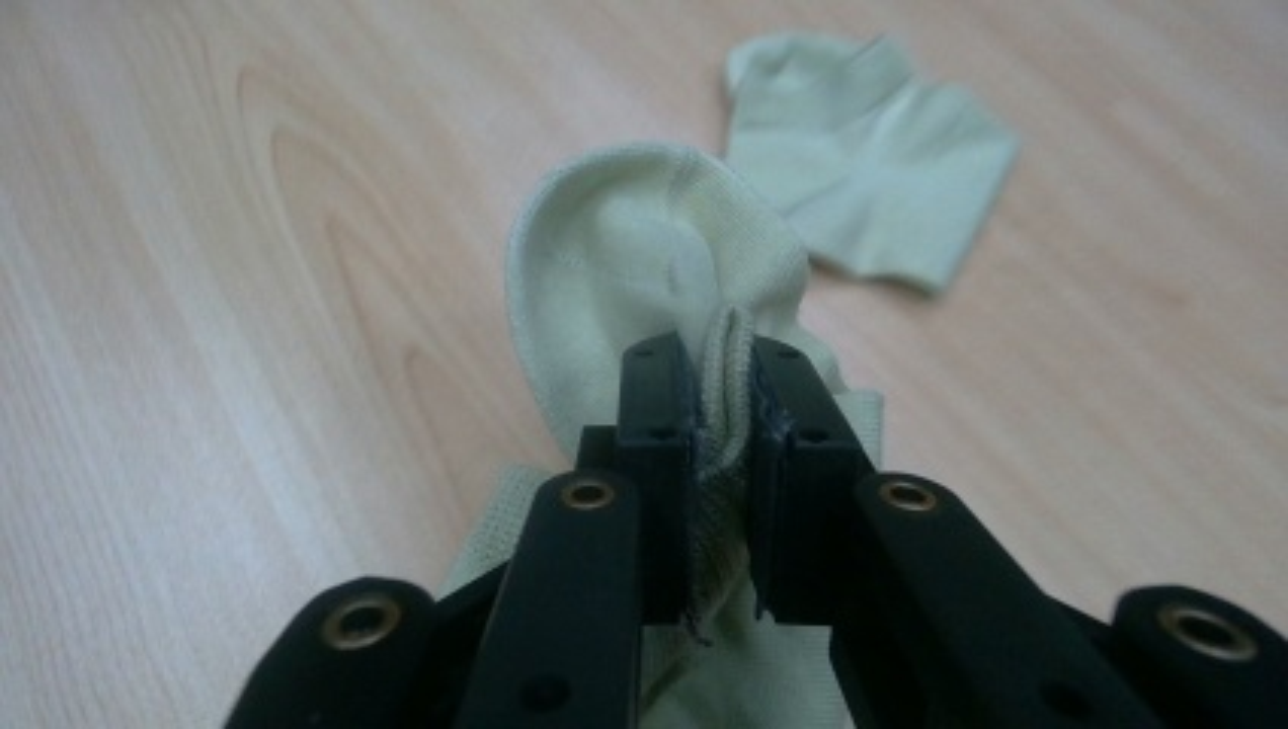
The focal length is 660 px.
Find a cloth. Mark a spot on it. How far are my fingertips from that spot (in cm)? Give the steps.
Where the fingertips would meet: pixel (695, 402), depth ≈ 11.2 cm
Cloth: pixel (873, 153), depth ≈ 22.0 cm
Forward = object depth - fingertip depth = 22.0 - 11.2 = 10.8 cm
Right of the fingertips ≈ 6.8 cm
Down from the fingertips ≈ -7.7 cm
Total distance = sqrt(forward^2 + right^2 + down^2) = sqrt(10.8^2 + 6.8^2 + (-7.7)^2) = 14.9 cm
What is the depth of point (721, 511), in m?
0.093
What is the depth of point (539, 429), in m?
0.173
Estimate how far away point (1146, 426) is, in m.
0.202
